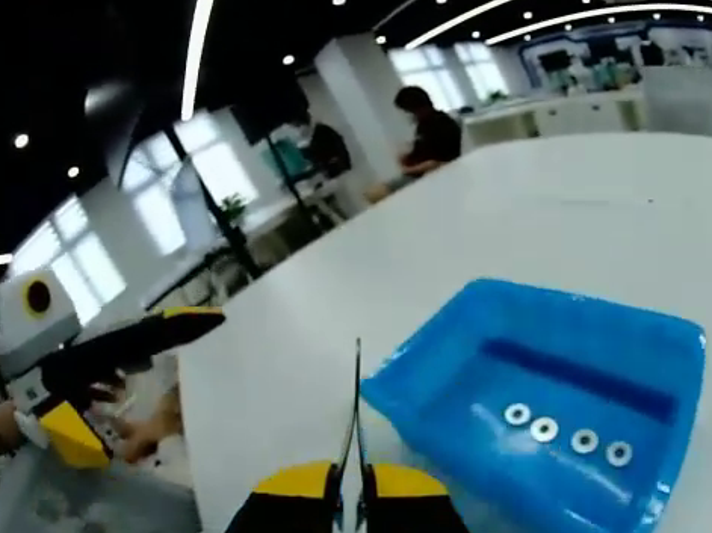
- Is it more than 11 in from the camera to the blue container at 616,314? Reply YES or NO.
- NO
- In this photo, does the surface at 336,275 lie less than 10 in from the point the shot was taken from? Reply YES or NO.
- NO
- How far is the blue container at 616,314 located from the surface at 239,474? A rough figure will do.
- 12 in
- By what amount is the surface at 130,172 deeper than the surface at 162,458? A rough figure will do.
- 107 in
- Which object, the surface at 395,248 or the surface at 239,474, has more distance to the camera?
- the surface at 395,248
